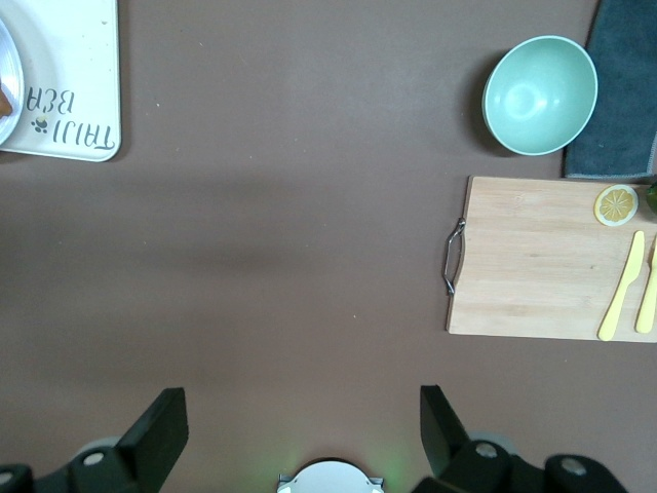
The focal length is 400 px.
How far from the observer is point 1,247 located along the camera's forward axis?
565 mm

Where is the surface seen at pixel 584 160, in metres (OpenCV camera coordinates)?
(0.346, -0.119, 0.537)

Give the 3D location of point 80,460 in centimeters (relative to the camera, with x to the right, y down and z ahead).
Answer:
(-6.4, 5.5, 10.1)

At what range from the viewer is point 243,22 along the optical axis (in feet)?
1.60

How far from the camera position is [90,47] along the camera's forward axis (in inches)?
19.35

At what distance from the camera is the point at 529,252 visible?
1.856 ft

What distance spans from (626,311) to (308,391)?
502mm

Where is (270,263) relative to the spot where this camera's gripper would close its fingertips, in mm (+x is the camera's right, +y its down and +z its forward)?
(-76, -38, 411)

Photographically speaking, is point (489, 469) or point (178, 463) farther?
point (178, 463)

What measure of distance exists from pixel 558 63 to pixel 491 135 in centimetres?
10.9

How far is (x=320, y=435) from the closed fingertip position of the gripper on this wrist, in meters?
0.56

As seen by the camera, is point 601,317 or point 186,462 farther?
point 186,462

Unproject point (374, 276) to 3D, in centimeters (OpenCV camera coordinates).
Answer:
(6.3, 4.2, 58.3)

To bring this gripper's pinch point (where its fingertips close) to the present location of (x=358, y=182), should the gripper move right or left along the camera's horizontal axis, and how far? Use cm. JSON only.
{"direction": "right", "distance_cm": 4.9}

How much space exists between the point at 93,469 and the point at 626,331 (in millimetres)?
721

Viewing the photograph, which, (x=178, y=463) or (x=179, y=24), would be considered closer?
(x=179, y=24)

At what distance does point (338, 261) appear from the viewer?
57.5 centimetres

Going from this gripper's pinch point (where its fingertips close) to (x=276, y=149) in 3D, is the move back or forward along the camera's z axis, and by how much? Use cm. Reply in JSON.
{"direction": "forward", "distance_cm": 36.7}

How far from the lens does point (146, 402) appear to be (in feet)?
2.10

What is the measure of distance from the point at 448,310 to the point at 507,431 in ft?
0.83

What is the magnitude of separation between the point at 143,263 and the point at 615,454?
834 mm

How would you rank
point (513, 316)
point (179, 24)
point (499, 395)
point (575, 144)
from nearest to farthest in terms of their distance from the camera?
point (179, 24)
point (575, 144)
point (513, 316)
point (499, 395)

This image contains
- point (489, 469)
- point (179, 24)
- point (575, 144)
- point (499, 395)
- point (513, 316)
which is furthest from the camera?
point (499, 395)

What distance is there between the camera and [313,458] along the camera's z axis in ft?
2.21

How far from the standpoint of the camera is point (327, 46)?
496 millimetres

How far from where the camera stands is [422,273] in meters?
0.58

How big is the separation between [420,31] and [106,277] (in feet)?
1.80
